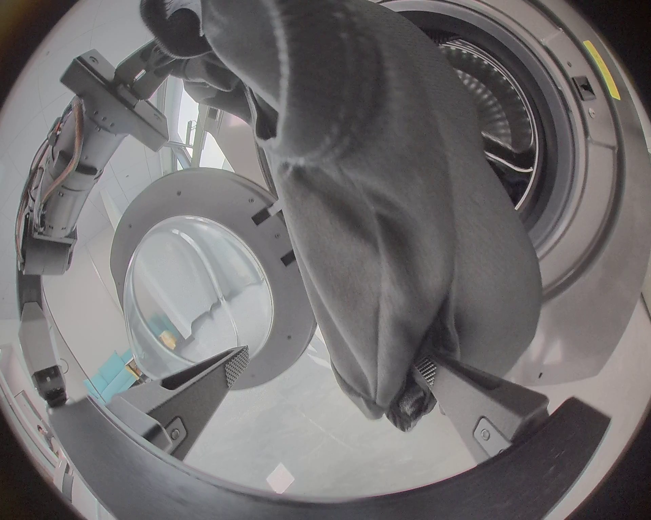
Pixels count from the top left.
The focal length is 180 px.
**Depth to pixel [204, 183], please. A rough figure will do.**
0.23 meters.

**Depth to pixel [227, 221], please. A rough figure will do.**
0.25 meters.

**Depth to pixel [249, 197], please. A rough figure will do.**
0.25 meters.

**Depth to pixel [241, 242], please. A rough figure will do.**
0.26 meters.

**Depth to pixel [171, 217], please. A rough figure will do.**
0.23 meters.

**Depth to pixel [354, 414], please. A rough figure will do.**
0.37 meters.

